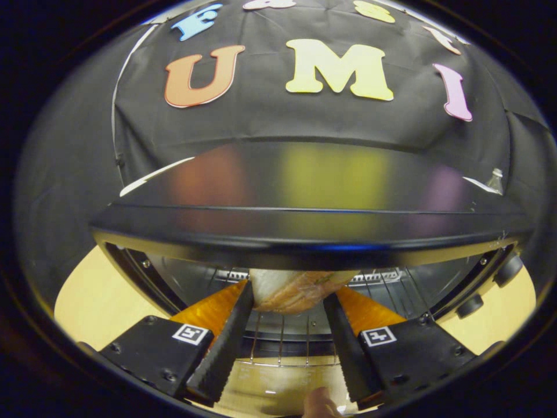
What's the camera depth reading for the black toaster oven seen at (299, 232)?
A. 15 millimetres
B. 62 millimetres
C. 30 millimetres
D. 7 millimetres
-> B.
Estimate the distance from the camera to point (171, 209).
A. 526 millimetres
B. 150 millimetres
C. 80 millimetres
D. 281 millimetres
-> C.
Point (358, 264) vs point (132, 181), which is nearer the lens?
A. point (358, 264)
B. point (132, 181)
-> A.
Depth of point (209, 115) from the viewer?
A. 856 millimetres
B. 517 millimetres
-> B.
Could you estimate how far point (230, 123) is from the camera?
A. 371 millimetres
B. 524 millimetres
-> B.
Depth estimate for point (166, 115), please.
A. 1823 millimetres
B. 968 millimetres
C. 514 millimetres
D. 3432 millimetres
-> C.
